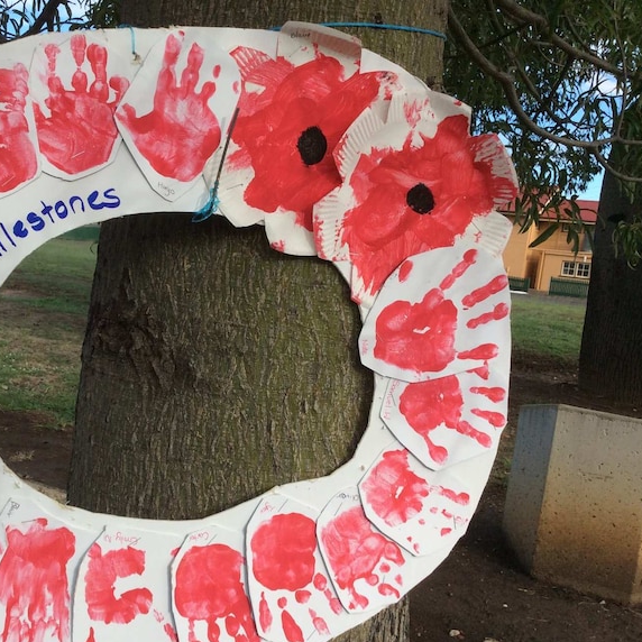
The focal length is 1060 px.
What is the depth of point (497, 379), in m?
1.018
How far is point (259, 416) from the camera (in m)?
1.014
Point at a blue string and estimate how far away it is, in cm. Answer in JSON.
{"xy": [381, 27], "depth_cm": 99.6}
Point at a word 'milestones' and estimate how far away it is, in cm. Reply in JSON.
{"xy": [38, 223], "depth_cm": 92.7}
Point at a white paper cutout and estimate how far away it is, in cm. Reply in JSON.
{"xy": [409, 186], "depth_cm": 98.9}
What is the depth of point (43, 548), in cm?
95.7
